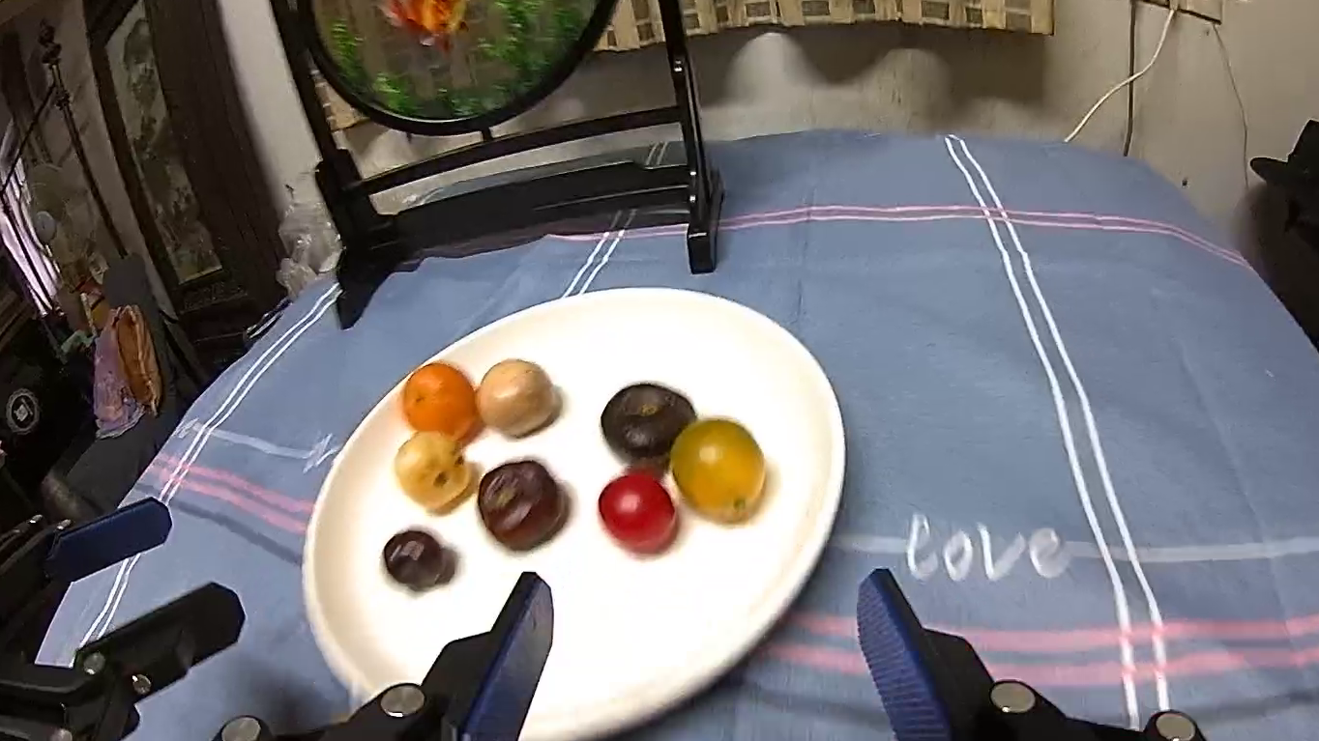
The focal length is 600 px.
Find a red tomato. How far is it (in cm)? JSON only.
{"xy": [639, 518], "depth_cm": 22.6}
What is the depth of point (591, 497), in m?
0.267
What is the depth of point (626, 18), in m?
0.743
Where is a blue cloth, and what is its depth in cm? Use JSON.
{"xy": [1064, 348], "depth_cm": 27.8}
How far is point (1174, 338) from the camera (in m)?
0.265
